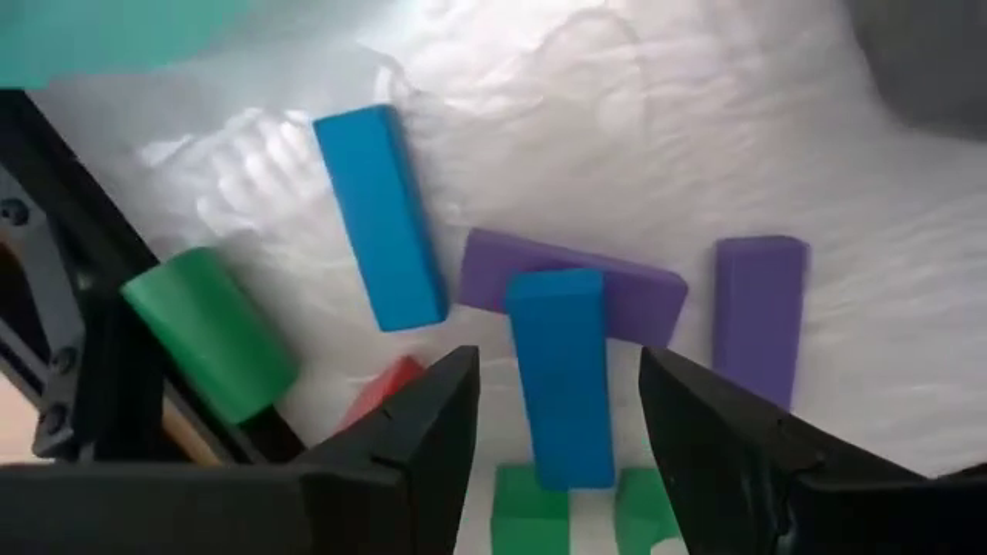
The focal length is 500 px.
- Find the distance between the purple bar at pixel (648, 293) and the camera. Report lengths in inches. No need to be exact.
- Roughly 7 inches.
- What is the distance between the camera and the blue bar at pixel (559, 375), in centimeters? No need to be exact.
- Roughly 17 centimeters.
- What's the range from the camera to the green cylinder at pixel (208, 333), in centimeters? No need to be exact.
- Roughly 17 centimeters.
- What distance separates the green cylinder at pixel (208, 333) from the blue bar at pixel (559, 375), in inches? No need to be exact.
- Roughly 5 inches.
